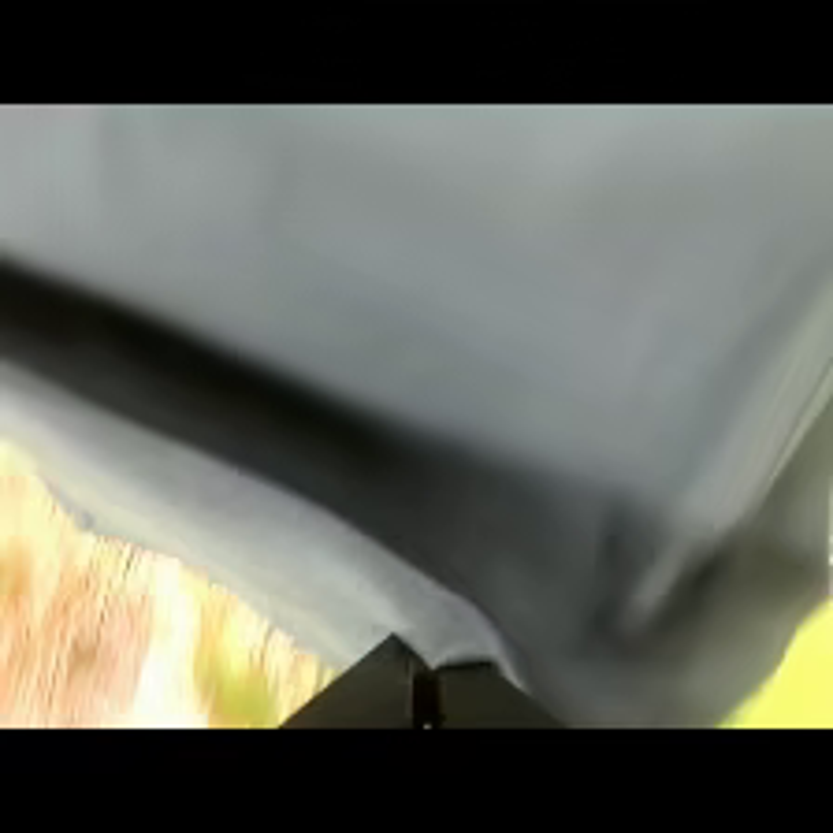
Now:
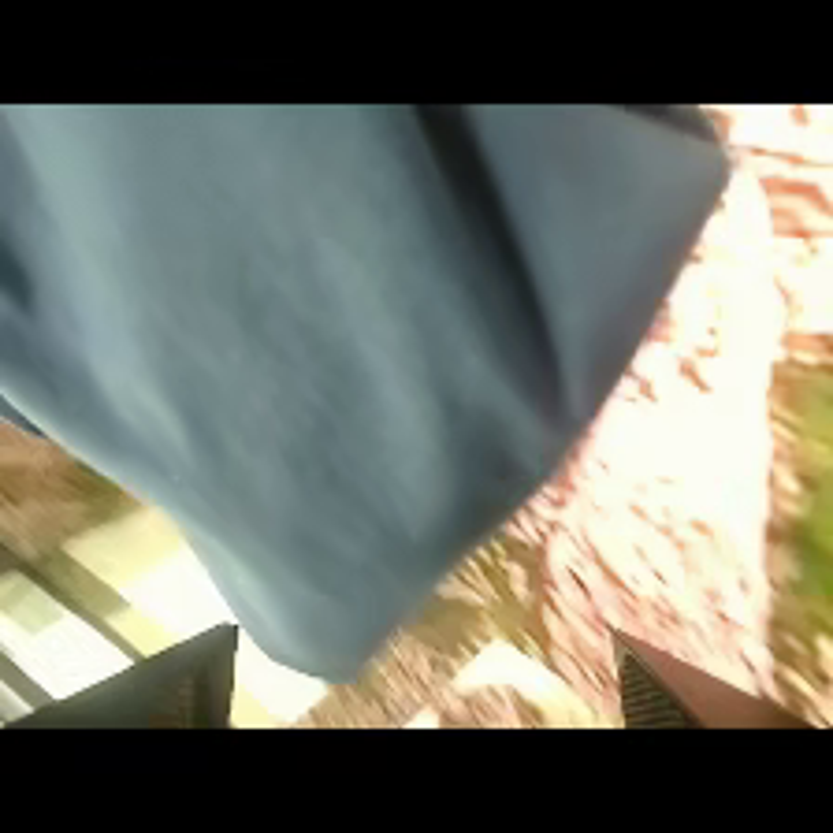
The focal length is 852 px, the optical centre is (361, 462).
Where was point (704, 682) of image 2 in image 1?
on the gripper
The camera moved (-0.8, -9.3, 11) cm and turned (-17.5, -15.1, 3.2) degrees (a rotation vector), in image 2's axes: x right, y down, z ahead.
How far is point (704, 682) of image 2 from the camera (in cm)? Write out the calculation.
In image 1: it moves with the camera, so can't triangulate
Estimated depth ≈ 13.3 cm
